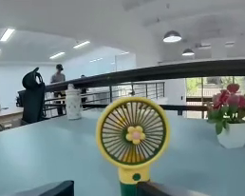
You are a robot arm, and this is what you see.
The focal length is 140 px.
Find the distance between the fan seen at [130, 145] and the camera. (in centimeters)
13.5 cm

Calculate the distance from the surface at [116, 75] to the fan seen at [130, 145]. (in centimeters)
86.2 cm

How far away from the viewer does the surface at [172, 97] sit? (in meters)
7.569 m

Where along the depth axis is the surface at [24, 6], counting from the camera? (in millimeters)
1933 mm

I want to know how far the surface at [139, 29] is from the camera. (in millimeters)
5305 mm

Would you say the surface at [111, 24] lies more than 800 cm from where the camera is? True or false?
false

